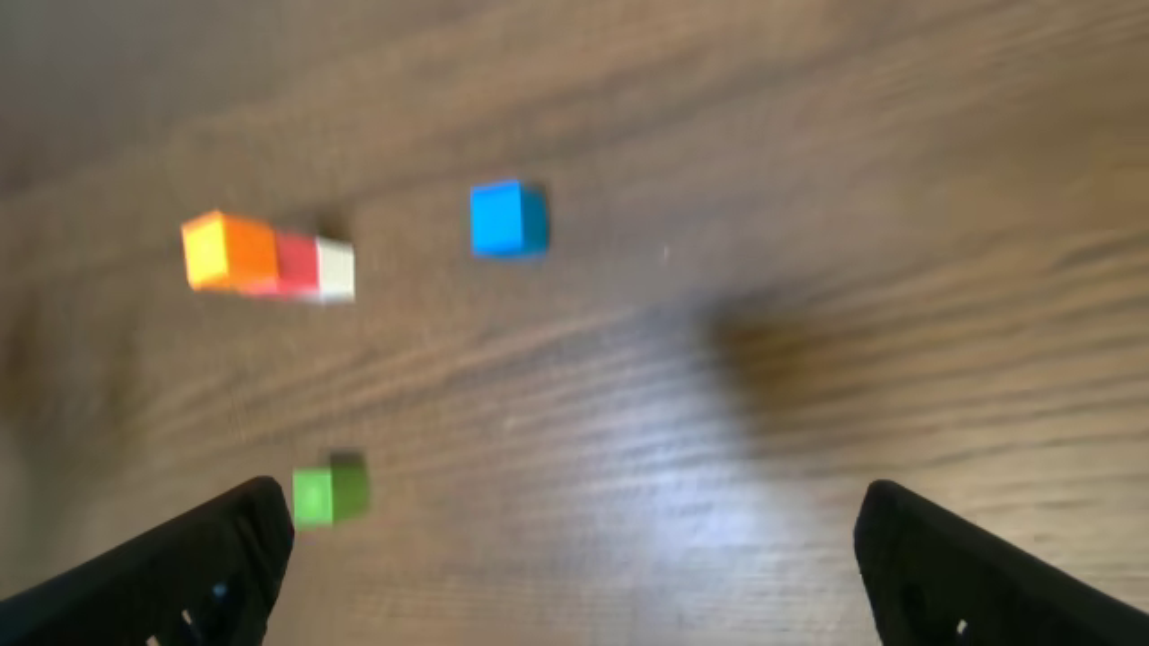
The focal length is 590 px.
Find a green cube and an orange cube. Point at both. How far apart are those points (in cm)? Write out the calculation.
Green cube: pixel (329, 496), depth ~ 29.6 cm
Orange cube: pixel (228, 243), depth ~ 26.3 cm
Offset in the image plane ~ 12.8 cm
Depth offset = 29.6 - 26.3 = 3.3 cm
Total distance = sqrt(offset in the image plane**2 + depth offset**2) = sqrt(12.8**2 + 3.3**2) = 13.2 cm
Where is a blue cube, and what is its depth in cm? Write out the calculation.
Location: (508, 205)
Opposite edges: (508, 182), (508, 257)
Apparent span = 257 - 182 = 75 px
Physical span ~ 3.4 cm
Depth = focal length * physical span / apparent span = 590 * 3.4 / 75 = 26.7 cm
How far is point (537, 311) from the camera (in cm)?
28.7
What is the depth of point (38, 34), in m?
0.494
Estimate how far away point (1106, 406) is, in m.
0.201
